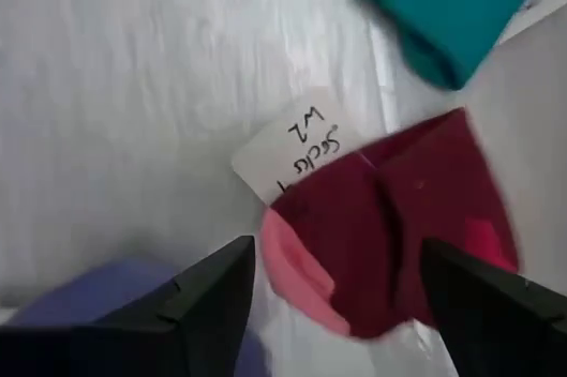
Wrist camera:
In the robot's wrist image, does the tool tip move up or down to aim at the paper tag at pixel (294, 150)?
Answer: As shown by the wrist cam, the gripper reaches the paper tag at pixel (294, 150) in aim by moving up.
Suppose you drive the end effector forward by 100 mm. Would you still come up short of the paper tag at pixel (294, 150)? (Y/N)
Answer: N
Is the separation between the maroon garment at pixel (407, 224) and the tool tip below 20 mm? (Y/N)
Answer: N
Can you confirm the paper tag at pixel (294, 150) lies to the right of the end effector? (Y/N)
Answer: N
